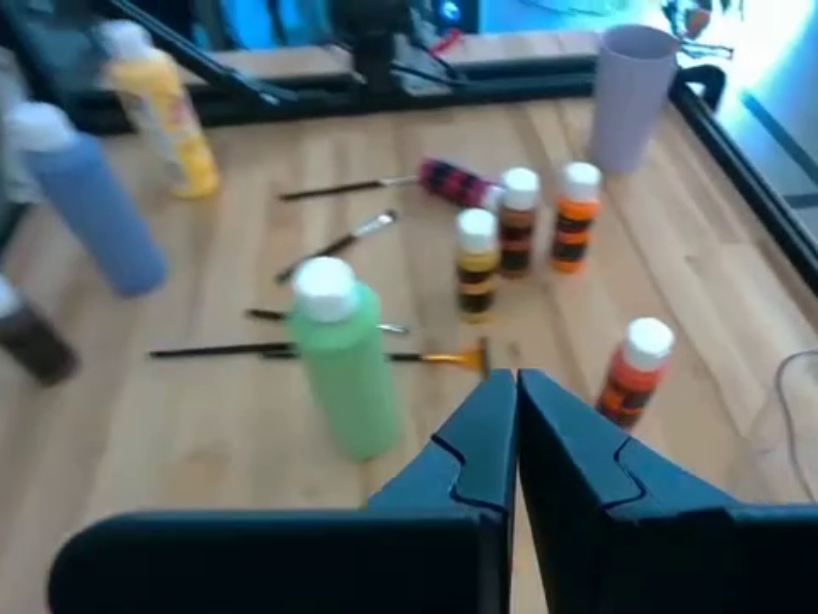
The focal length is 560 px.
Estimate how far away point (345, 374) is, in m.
0.306
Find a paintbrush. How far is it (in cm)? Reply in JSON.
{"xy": [387, 215], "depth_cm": 54.9}
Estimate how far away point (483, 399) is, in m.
0.090
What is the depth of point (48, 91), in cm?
59.0
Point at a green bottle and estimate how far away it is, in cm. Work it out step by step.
Location: (334, 312)
Endpoints: (304, 365), (382, 351)
Size in the image = sqrt((382 - 304)^2 + (365 - 351)^2) = 79 px
Actual size: about 4.3 cm
Distance = focal length * actual size / size in the image = 560 * 4.3 / 79 = 30.5 cm
